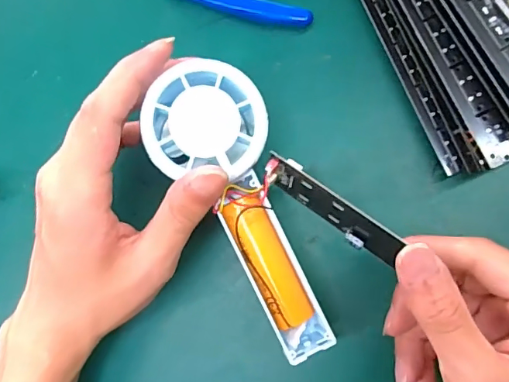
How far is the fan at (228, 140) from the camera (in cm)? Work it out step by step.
Edge pixels: (172, 64), (317, 353)
Actual size ~ 15.5 cm
Apparent size = sqrt((317 - 172)**2 + (353 - 64)**2) = 323 px
Focal length ~ 460 px
Distance = focal length * actual size / apparent size = 460 * 15.5 / 323 = 22.1 cm
